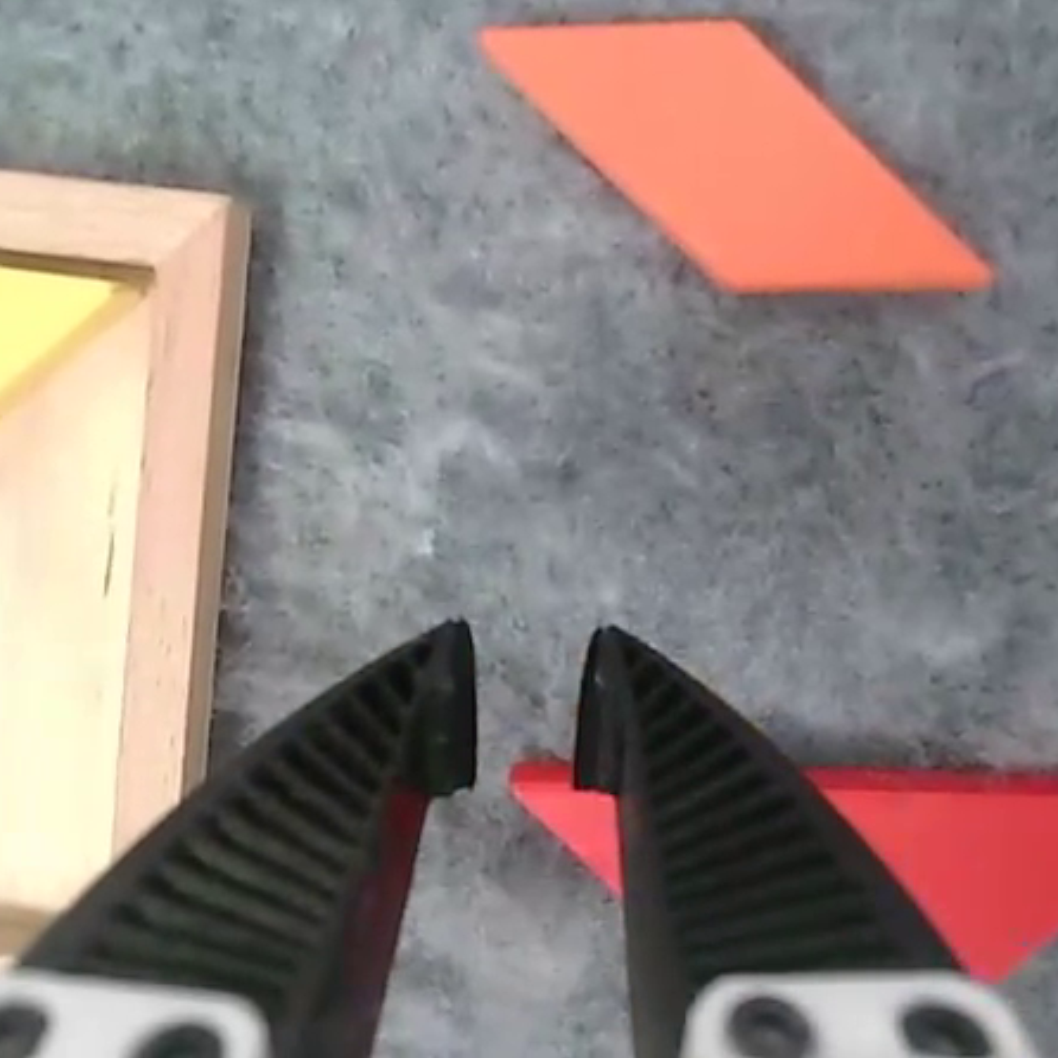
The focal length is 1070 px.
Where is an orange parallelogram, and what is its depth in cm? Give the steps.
Location: (736, 153)
Opposite edges: (665, 230), (806, 86)
Apparent size = sqrt((806 - 665)**2 + (230 - 86)**2) = 202 px
Real size ~ 2.6 cm
Depth = focal length * real size / apparent size = 1070 * 2.6 / 202 = 13.8 cm
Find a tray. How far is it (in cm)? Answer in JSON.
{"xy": [183, 518], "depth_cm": 15.5}
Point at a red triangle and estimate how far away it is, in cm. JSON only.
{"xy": [914, 850], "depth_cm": 15.0}
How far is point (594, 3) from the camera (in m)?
0.150
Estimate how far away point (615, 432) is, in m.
0.154
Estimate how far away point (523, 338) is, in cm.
15.4
